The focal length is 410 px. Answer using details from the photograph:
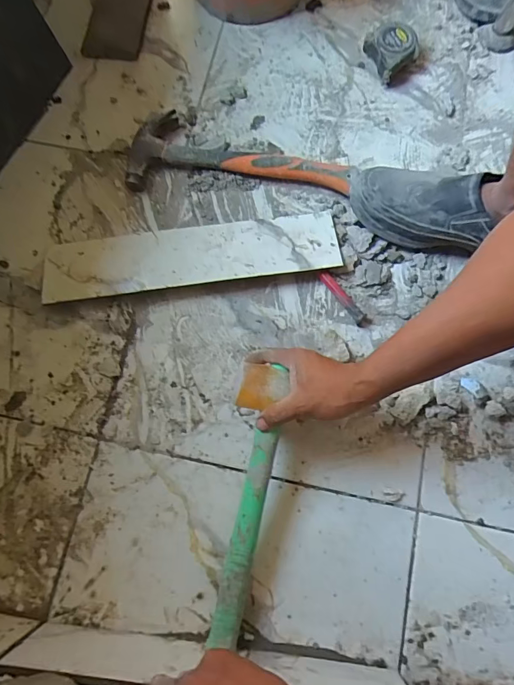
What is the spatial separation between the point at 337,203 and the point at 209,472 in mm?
410

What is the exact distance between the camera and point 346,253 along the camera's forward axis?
0.56m

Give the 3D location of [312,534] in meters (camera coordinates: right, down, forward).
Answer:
(0.067, 0.230, 0.491)

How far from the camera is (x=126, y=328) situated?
0.56 metres

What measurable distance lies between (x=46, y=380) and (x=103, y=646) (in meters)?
0.31

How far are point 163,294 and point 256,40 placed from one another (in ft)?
1.55

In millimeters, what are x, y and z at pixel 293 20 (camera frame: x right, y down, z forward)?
(62, -546, 697)

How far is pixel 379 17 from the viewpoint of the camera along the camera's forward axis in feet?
2.28

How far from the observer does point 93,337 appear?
556mm

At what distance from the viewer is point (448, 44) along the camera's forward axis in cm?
67.5

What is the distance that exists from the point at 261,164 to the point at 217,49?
9.94 inches

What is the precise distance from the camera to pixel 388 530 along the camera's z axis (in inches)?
19.38

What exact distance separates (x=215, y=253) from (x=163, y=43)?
0.42 metres

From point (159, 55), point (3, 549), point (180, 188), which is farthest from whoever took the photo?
point (159, 55)

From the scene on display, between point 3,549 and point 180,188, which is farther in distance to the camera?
point 180,188

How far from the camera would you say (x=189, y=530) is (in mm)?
494

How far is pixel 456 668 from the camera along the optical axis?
457 mm

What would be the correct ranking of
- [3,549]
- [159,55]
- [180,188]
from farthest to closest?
[159,55]
[180,188]
[3,549]

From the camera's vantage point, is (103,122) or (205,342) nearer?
(205,342)

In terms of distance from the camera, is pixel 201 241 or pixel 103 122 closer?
pixel 201 241

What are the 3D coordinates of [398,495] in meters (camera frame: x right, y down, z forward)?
(0.172, 0.186, 0.499)

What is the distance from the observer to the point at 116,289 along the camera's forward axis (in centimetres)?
54.9

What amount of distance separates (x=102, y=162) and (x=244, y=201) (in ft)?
0.76
